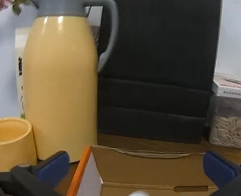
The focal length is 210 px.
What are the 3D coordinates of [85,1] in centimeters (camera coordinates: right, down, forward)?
(-6.1, -16.2, 32.7)

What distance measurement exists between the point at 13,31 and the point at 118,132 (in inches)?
18.18

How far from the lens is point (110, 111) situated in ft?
1.562

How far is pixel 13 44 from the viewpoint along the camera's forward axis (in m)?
0.600

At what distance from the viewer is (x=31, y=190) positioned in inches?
2.83

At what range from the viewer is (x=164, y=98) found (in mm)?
446

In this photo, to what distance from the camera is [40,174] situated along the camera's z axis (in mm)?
103

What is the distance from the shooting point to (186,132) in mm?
450

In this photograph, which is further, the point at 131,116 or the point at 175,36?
the point at 131,116

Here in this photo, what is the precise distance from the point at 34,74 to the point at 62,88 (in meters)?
0.053

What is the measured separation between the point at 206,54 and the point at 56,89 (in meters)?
0.299

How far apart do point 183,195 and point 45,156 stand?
244mm

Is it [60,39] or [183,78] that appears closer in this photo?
[60,39]

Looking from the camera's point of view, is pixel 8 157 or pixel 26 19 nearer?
pixel 8 157

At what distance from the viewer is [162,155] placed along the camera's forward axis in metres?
0.289

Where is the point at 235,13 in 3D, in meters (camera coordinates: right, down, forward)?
(0.299, -0.226, 0.463)

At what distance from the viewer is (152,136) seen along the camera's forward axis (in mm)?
469
